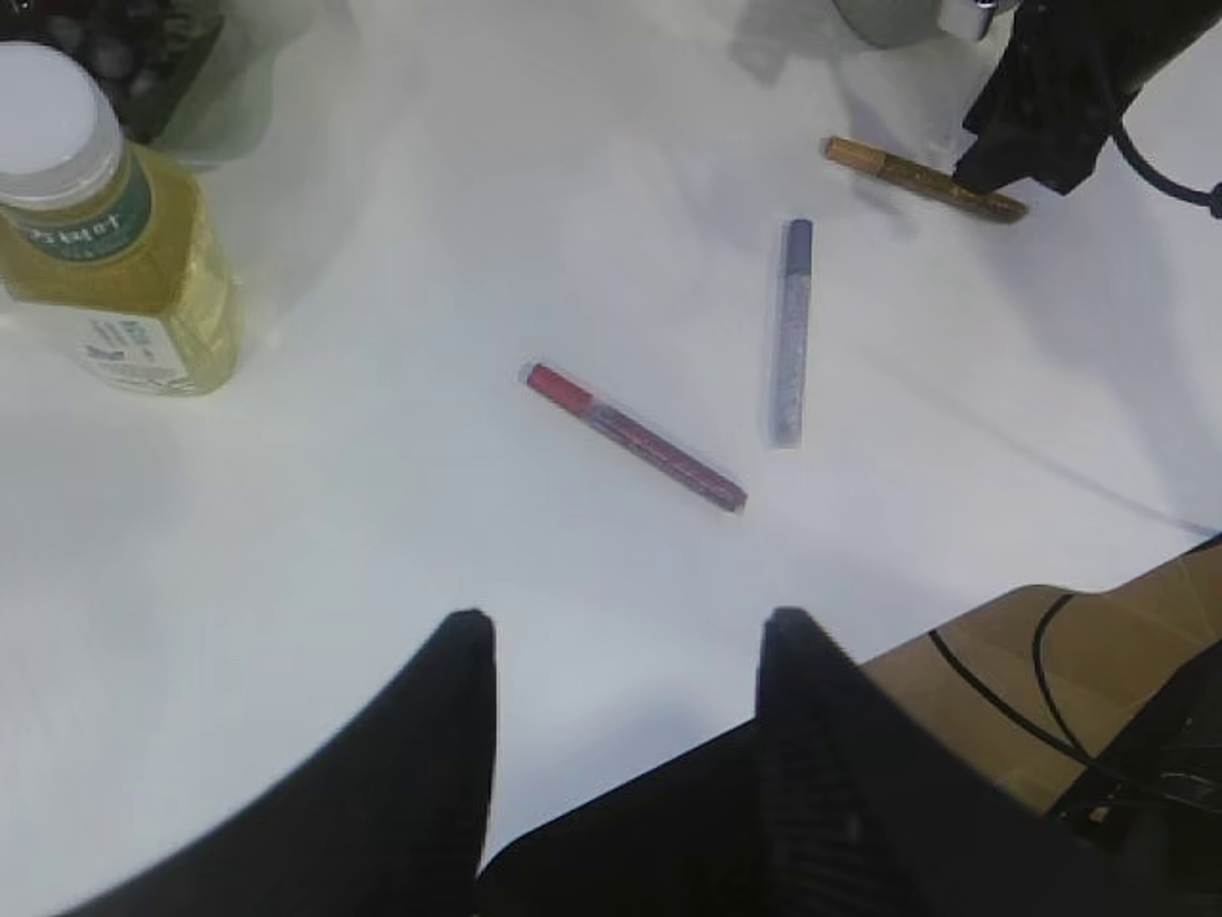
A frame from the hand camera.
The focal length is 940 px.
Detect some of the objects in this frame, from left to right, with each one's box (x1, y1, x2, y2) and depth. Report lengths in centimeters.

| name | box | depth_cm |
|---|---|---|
| yellow liquid bottle | [0, 42, 242, 395] | 29.3 |
| clear plastic container | [155, 0, 319, 168] | 42.5 |
| red marker | [527, 365, 747, 512] | 47.8 |
| blue marker | [771, 220, 813, 449] | 52.0 |
| brown marker | [825, 138, 1029, 224] | 54.7 |

